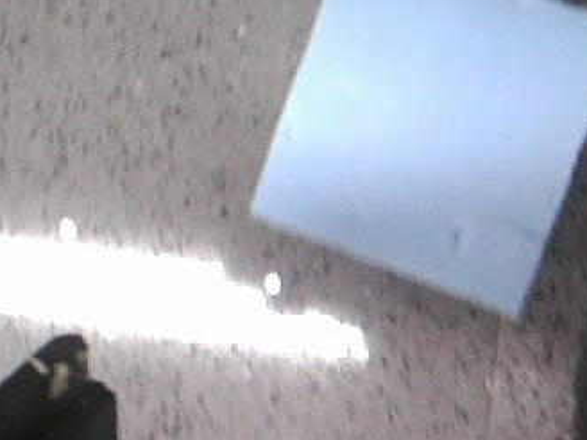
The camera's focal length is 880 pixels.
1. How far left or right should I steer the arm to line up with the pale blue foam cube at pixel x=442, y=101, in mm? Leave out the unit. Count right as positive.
21
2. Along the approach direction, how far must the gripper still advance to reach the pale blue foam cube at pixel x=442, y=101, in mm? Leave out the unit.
74
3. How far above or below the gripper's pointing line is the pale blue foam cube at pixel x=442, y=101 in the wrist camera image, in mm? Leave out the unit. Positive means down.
-17
